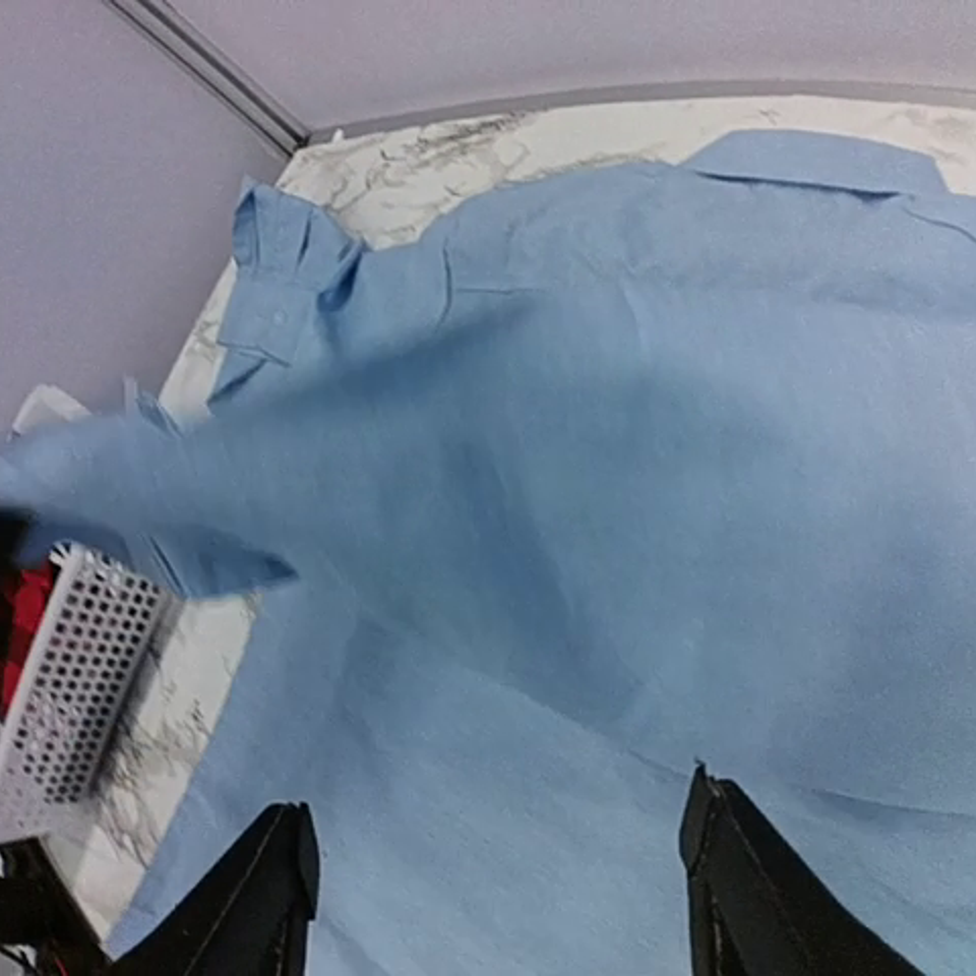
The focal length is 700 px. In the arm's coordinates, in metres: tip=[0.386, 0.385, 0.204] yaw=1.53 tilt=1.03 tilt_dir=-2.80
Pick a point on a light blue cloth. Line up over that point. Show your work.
Light blue cloth: pixel (728, 458)
Going straight down, the gripper lands at: (740, 803)
Error right in the picture ≈ 0.016 m
Error up in the picture ≈ 0.137 m
Picture right, in the arm's axes = (cos(yaw), sin(yaw)) = (cos(1.53), sin(1.53)) = (0.041, 0.999)
Picture up, in the arm's axes = (-sin(yaw), cos(yaw)) = (-0.999, 0.041)
Move = error right × picture right + error up × picture up = 0.016 × (0.041, 0.999) + 0.137 × (-0.999, 0.041) = (-0.136, 0.022) m
New position = tip + move = (0.386, 0.385) + (-0.136, 0.022) = (0.250, 0.407) m
Length of the move = √((-0.136)² + 0.022²) = 0.138 m
Lined up before the move (within 0.02 m)? 0.138 ≥ 0.02, so no
